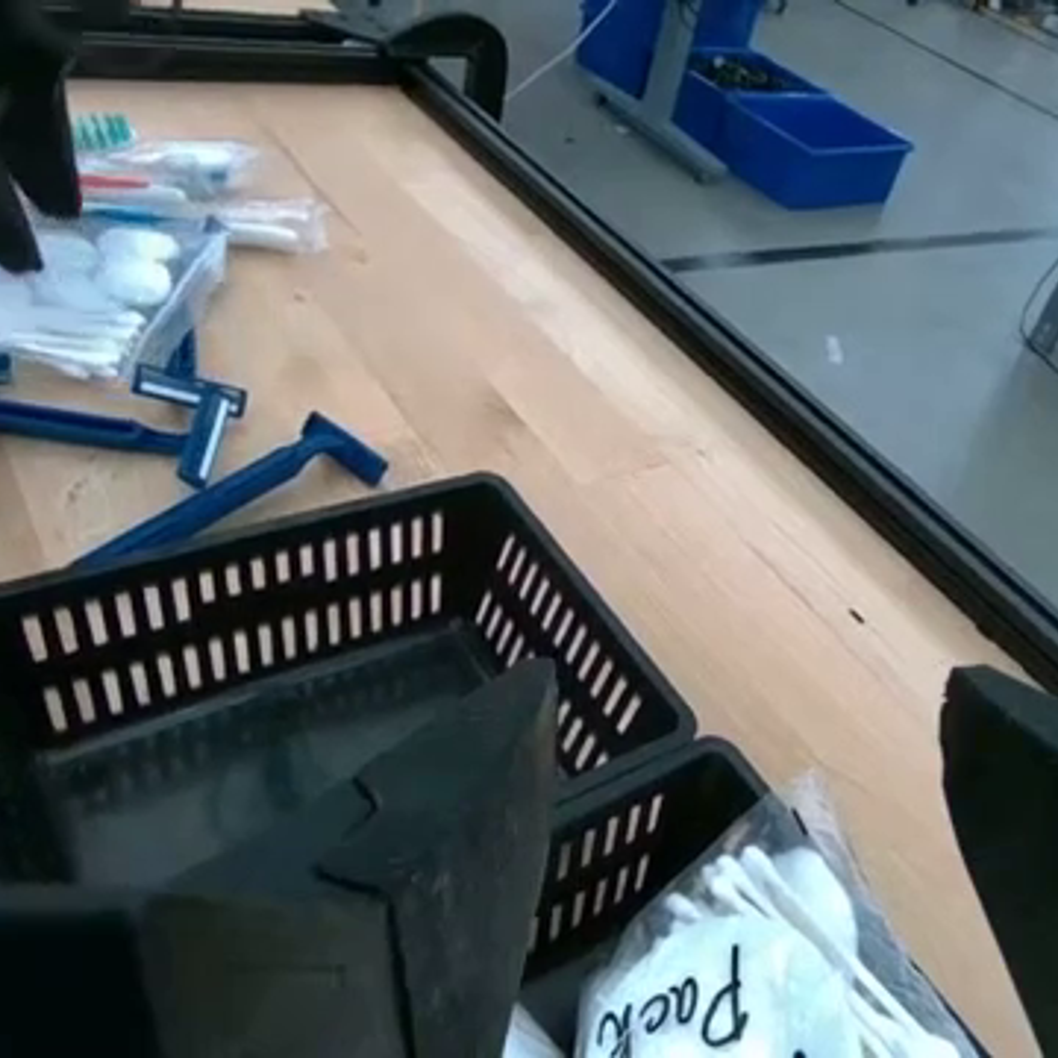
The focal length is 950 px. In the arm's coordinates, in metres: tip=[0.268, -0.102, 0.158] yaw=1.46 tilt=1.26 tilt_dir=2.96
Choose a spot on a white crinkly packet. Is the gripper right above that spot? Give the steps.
White crinkly packet: at (706, 985)
Going straight down, the gripper lands: below the image
Gap right in the image: about 0.025 m
Gap up in the image: about 0.022 m
Image right, in the arm's axes = (cos(yaw), sin(yaw)) = (cos(1.46), sin(1.46)) = (0.111, 0.994)
Image up, in the arm's axes = (-sin(yaw), cos(yaw)) = (-0.994, 0.111)
Move = gap right * image right + gap up * image up = 0.025 * (0.111, 0.994) + 0.022 * (-0.994, 0.111) = (-0.019, 0.027) m
Goal = tip + move = (0.268, -0.102) + (-0.019, 0.027) = (0.249, -0.075) m
Length of the move = sqrt((-0.019)^2 + 0.027^2) = 0.033 m
Lined up (within 0.02 m)? 0.033 >= 0.02, so no
